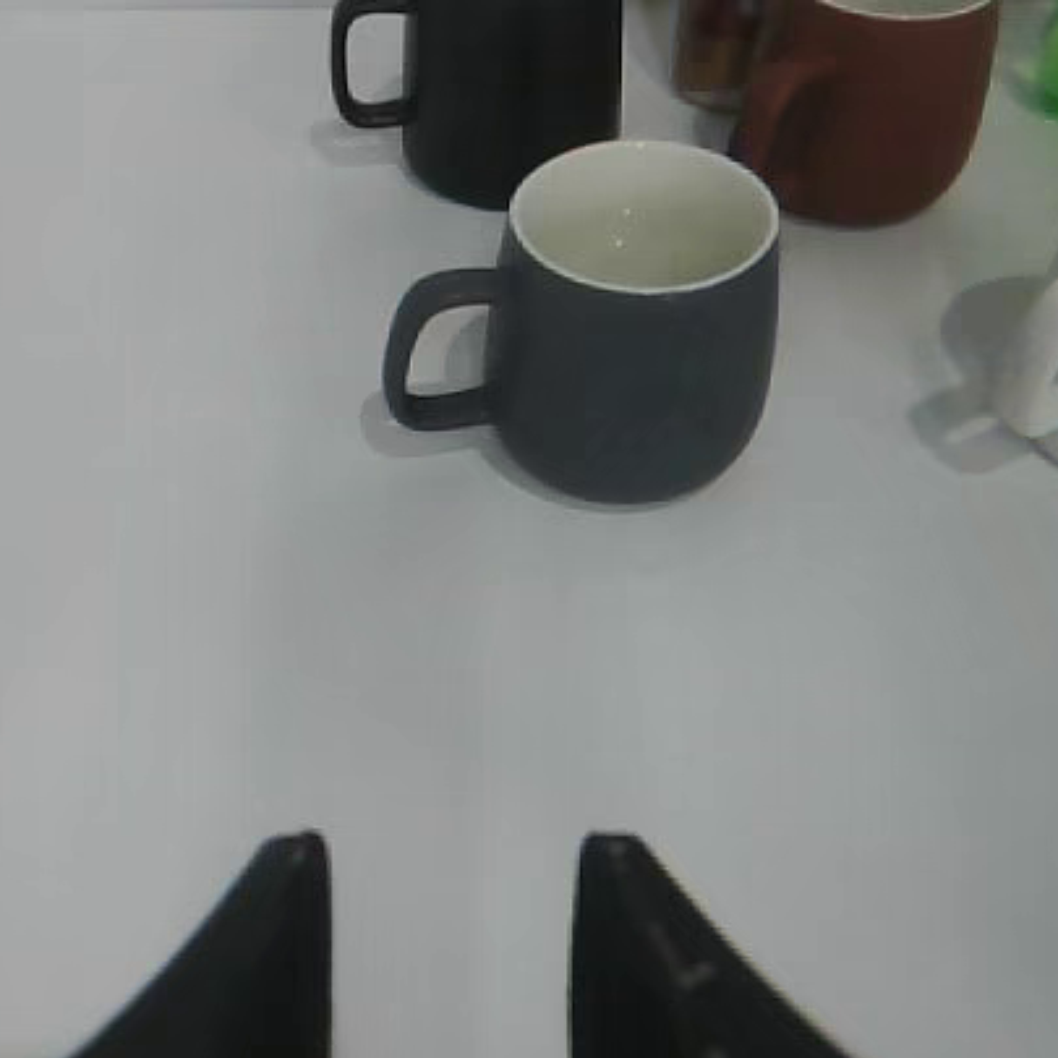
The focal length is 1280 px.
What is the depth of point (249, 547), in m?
0.39
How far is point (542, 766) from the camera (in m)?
0.34
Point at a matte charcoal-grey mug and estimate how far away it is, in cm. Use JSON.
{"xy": [630, 293], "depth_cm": 34.4}
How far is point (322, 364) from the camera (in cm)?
45.4
